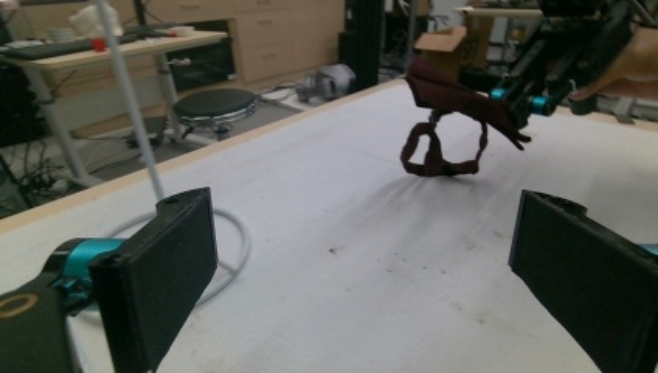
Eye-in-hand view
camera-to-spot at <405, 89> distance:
685 mm
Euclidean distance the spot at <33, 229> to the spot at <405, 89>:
619 mm
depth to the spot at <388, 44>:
3579 mm
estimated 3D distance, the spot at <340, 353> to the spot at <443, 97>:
197 mm
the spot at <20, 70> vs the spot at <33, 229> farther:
the spot at <20, 70>
